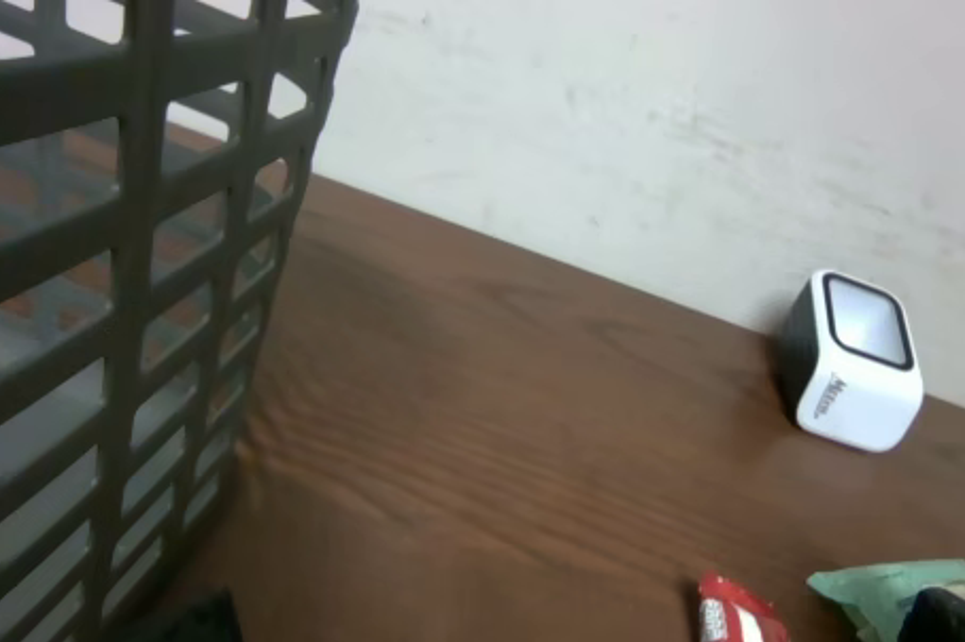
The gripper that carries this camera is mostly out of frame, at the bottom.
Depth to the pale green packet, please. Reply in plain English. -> About 35.8 centimeters.
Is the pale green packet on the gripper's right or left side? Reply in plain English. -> Right for the pale green packet.
